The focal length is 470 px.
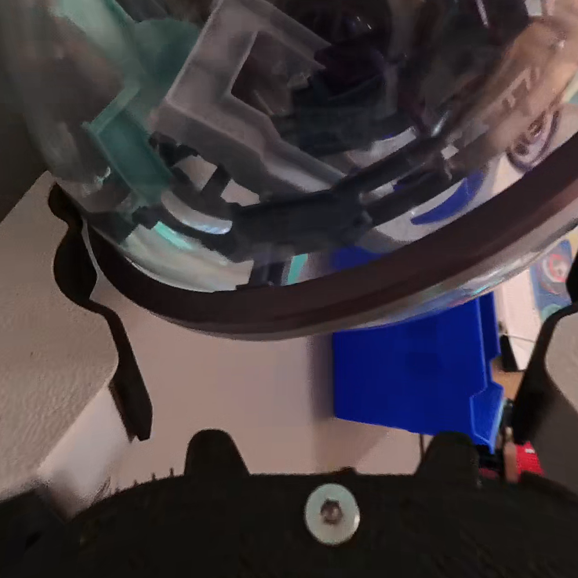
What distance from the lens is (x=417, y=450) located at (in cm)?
56.6

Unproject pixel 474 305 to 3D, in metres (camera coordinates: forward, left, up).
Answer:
(0.289, -0.119, -0.007)

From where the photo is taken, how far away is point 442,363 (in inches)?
11.89

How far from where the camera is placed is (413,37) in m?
0.06

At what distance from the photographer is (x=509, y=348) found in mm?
484

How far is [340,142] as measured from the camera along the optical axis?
6.9 cm

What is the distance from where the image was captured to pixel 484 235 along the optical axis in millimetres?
64

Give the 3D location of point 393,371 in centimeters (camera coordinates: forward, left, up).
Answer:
(32.0, -7.3, -4.9)

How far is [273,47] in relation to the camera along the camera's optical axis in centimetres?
6.6

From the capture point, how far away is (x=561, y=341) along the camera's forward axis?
7.3cm

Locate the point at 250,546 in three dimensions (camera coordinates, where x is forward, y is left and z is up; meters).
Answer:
(0.054, 0.003, -0.025)

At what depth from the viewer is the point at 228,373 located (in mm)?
230
